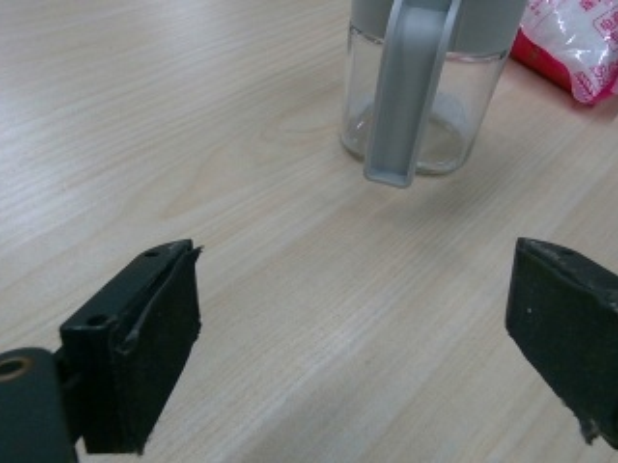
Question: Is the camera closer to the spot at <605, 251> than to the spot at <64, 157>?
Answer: yes

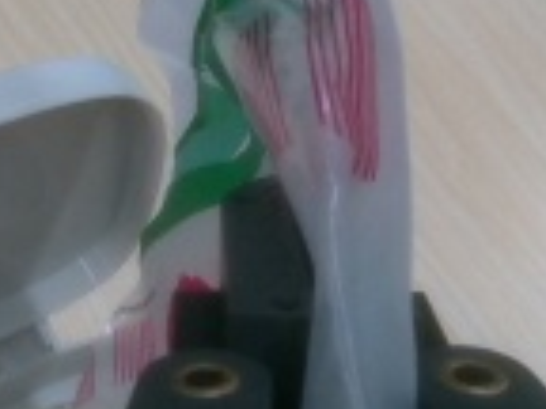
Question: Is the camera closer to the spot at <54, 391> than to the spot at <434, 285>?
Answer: yes

